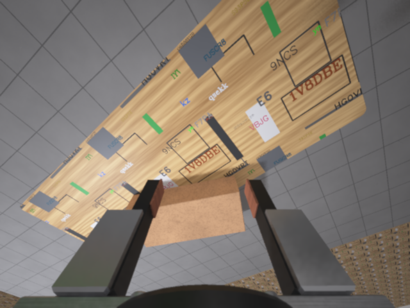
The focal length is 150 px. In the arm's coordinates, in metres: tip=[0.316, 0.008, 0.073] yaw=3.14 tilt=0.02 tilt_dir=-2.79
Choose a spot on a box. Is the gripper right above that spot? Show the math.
Box: at (196, 212)
Where the gripper would land: (203, 129)
Error right in the picture ≈ -0.013 m
Error up in the picture ≈ -0.127 m
Picture right, in the arm's axes = (cos(yaw), sin(yaw)) = (cos(3.14), sin(3.14)) = (-1.000, 0.002)
Picture up, in the arm's axes = (-sin(yaw), cos(yaw)) = (-0.002, -1.000)
Move = error right × picture right + error up × picture up = -0.013 × (-1.000, 0.002) + (-0.127) × (-0.002, -1.000) = (0.013, 0.127) m
Target = tip + move = (0.316, 0.008) + (0.013, 0.127) = (0.329, 0.135) m
Length of the move = √(0.013² + 0.127²) = 0.128 m
Lined up (within 0.02 m)? 0.128 ≥ 0.02, so no
